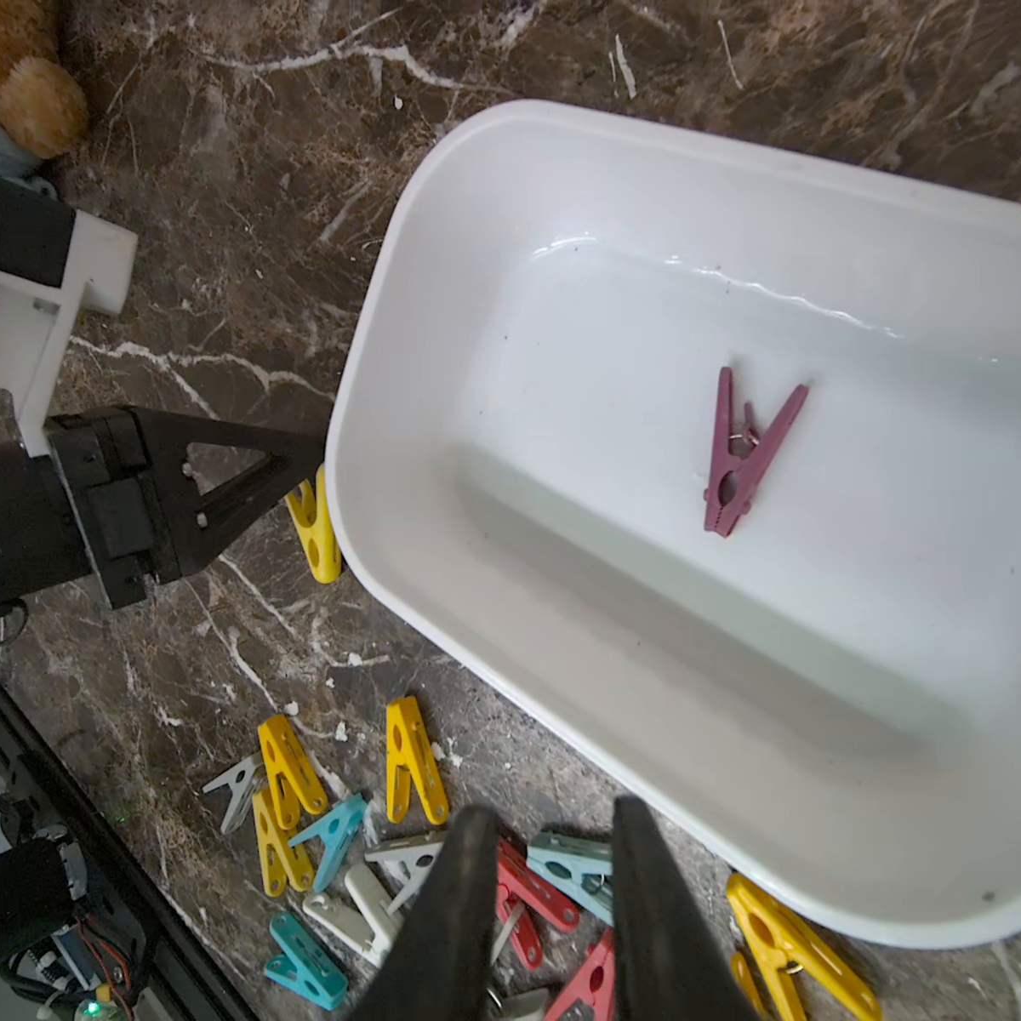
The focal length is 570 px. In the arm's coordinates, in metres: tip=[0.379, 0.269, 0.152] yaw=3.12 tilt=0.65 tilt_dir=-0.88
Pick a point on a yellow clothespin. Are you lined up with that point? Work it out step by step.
Yellow clothespin: at (783, 941)
Where the gripper would land if lowered vertically: (713, 657)
Error right in the picture ~ 0.025 m
Error up in the picture ~ -0.088 m
Picture right, in the arm's axes = (cos(yaw), sin(yaw)) = (cos(3.12), sin(3.12)) = (-1.000, 0.022)
Picture up, in the arm's axes = (-sin(yaw), cos(yaw)) = (-0.022, -1.000)
Move = error right * picture right + error up * picture up = 0.025 * (-1.000, 0.022) + (-0.088) * (-0.022, -1.000) = (-0.023, 0.089) m
New position = tip + move = (0.379, 0.269) + (-0.023, 0.089) = (0.356, 0.358) m
Distance to move = sqrt((-0.023)**2 + 0.089**2) = 0.092 m
Lined up (within 0.02 m)? 0.092 >= 0.02, so no
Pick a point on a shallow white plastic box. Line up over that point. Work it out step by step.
Shallow white plastic box: at (907, 686)
Where the gripper would land if lowered vertically: (713, 657)
Error right in the picture ~ 0.062 m
Error up in the picture ~ -0.003 m
Picture right, in the arm's axes = (cos(yaw), sin(yaw)) = (cos(3.12), sin(3.12)) = (-1.000, 0.022)
Picture up, in the arm's axes = (-sin(yaw), cos(yaw)) = (-0.022, -1.000)
Move = error right * picture right + error up * picture up = 0.062 * (-1.000, 0.022) + (-0.003) * (-0.022, -1.000) = (-0.062, 0.004) m
New position = tip + move = (0.379, 0.269) + (-0.062, 0.004) = (0.317, 0.273) m
Distance to move = sqrt((-0.062)**2 + 0.004**2) = 0.062 m
Lined up before moving (within 0.02 m)? 0.062 >= 0.02, so no
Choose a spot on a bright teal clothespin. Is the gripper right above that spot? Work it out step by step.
Bright teal clothespin: at (334, 827)
Where the gripper would land if lowered vertically: (713, 657)
Error right in the picture ~ -0.196 m
Error up in the picture ~ -0.104 m
Picture right, in the arm's axes = (cos(yaw), sin(yaw)) = (cos(3.12), sin(3.12)) = (-1.000, 0.022)
Picture up, in the arm's axes = (-sin(yaw), cos(yaw)) = (-0.022, -1.000)
Move = error right * picture right + error up * picture up = -0.196 * (-1.000, 0.022) + (-0.104) * (-0.022, -1.000) = (0.198, 0.100) m
New position = tip + move = (0.379, 0.269) + (0.198, 0.100) = (0.577, 0.369) m
Distance to move = sqrt(0.198**2 + 0.100**2) = 0.222 m
Lined up (within 0.02 m)? 0.222 >= 0.02, so no
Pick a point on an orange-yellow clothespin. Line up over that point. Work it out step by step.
Orange-yellow clothespin: at (306, 501)
Where the gripper would land if lowered vertically: (713, 657)
Error right in the picture ~ -0.204 m
Error up in the picture ~ 0.056 m
Picture right, in the arm's axes = (cos(yaw), sin(yaw)) = (cos(3.12), sin(3.12)) = (-1.000, 0.022)
Picture up, in the arm's axes = (-sin(yaw), cos(yaw)) = (-0.022, -1.000)
Move = error right * picture right + error up * picture up = -0.204 * (-1.000, 0.022) + 0.056 * (-0.022, -1.000) = (0.203, -0.060) m
New position = tip + move = (0.379, 0.269) + (0.203, -0.060) = (0.582, 0.209) m
Distance to move = sqrt(0.203**2 + (-0.060)**2) = 0.212 m
Lined up before moving (within 0.02 m)? 0.212 >= 0.02, so no
